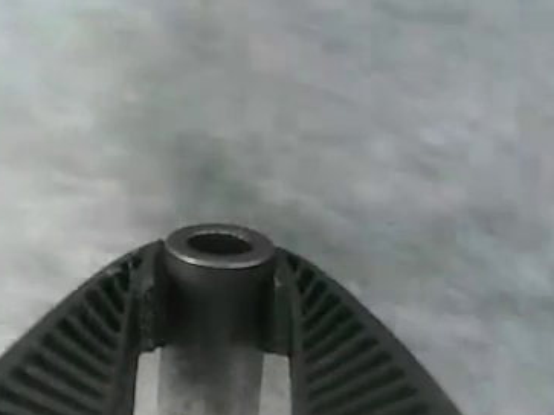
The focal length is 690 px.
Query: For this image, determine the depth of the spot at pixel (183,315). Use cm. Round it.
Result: Close to 11 centimeters.
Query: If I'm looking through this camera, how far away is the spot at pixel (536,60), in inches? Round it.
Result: About 5 inches from the camera.
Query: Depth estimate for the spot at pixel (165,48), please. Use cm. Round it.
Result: The camera is 13 centimeters from the spot at pixel (165,48).
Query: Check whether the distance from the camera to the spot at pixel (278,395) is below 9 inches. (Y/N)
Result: Y
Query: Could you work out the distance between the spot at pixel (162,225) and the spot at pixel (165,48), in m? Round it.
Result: roughly 0.03 meters
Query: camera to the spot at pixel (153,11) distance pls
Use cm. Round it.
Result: The depth is 13 centimeters.
